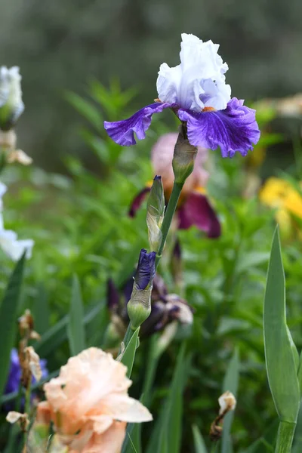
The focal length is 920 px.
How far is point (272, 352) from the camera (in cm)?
81.0
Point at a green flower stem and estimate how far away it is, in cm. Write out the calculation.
Location: (164, 238)
Edges: (124, 346), (180, 183)
Span in the image = √((180 − 124)² + (346 − 183)²) = 172 px
Actual span ≈ 14.3 cm
Distance = focal length × actual span ÷ span in the image = 920 × 14.3 ÷ 172 = 76.5 cm
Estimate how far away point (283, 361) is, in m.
0.807
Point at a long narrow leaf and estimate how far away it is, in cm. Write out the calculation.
Location: (280, 340)
Edges: (275, 229), (288, 421)
Span in the image = √((288 − 275)² + (421 − 229)²) = 192 px
Actual span ≈ 16.9 cm
Distance = focal length × actual span ÷ span in the image = 920 × 16.9 ÷ 192 = 81.0 cm
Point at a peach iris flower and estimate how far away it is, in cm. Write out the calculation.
Location: (91, 403)
Edges: (85, 350), (97, 451)
Span in the image = √((97 − 85)² + (451 − 350)²) = 102 px
Actual span ≈ 7.8 cm
Distance = focal length × actual span ÷ span in the image = 920 × 7.8 ÷ 102 = 70.4 cm
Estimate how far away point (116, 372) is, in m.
0.701
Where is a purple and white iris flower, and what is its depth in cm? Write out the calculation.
Location: (196, 103)
Edges: (104, 122), (254, 110)
Span in the image = √((254 − 104)² + (122 − 110)²) = 150 px
Actual span ≈ 12.8 cm
Distance = focal length × actual span ÷ span in the image = 920 × 12.8 ÷ 150 = 78.5 cm
